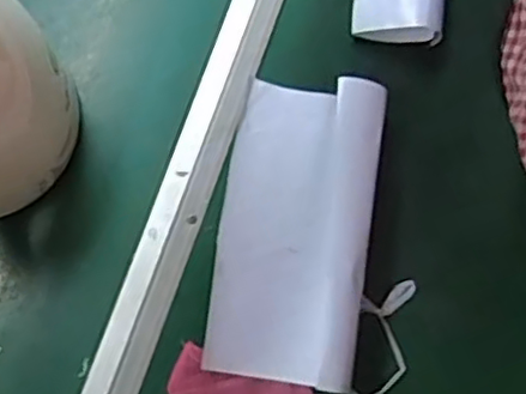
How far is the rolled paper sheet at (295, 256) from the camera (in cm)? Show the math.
Edges: (340, 78), (303, 386)
Real size ≈ 23.5 cm
Size in the image = √((340 − 303)² + (386 − 78)²) = 310 px
Focal length ≈ 740 px
Distance = focal length × real size / size in the image = 740 × 23.5 / 310 = 56.1 cm
